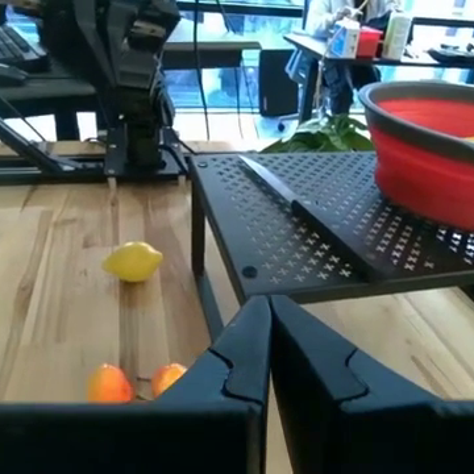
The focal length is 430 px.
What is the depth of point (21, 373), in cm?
35.6
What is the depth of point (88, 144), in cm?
77.0
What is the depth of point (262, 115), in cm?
360.2
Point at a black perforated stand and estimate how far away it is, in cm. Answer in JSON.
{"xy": [428, 256], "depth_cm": 29.8}
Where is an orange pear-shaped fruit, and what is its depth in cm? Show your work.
Location: (109, 387)
Edges: (87, 383), (128, 383)
Size in the image = 128 - 87 = 41 px
Physical size ≈ 3.1 cm
Distance = focal length × physical size / size in the image = 430 × 3.1 / 41 = 32.5 cm
